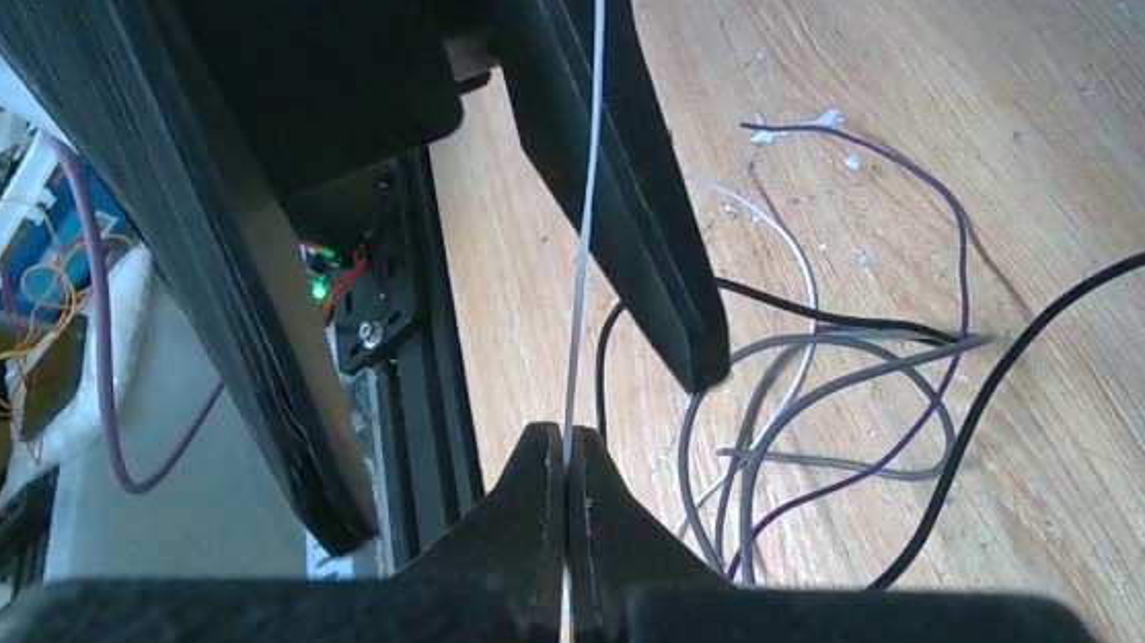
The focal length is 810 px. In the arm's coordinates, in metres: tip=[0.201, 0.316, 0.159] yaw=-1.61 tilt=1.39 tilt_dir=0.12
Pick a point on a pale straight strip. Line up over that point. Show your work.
Pale straight strip: at (597, 64)
Where the gripper would land: (883, 562)
Offset right in the image ≈ 0.053 m (measured in the arm's xy plane; from this camera angle, the point appears left of the landing spot)
Offset up in the image ≈ 0.021 m
Image right, in the arm's axes = (cos(yaw), sin(yaw)) = (cos(-1.61), sin(-1.61)) = (-0.039, -0.999)
Image up, in the arm's axes = (-sin(yaw), cos(yaw)) = (0.999, -0.039)
Move = offset right · image right + offset up · image up = 0.053 · (-0.039, -0.999) + 0.021 · (0.999, -0.039) = (0.019, -0.054) m
New position = tip + move = (0.201, 0.316) + (0.019, -0.054) = (0.220, 0.262) m
Length of the move = √(0.019² + (-0.054)²) = 0.057 m
Lined up already (within 0.02 m)? 0.057 ≥ 0.02, so no
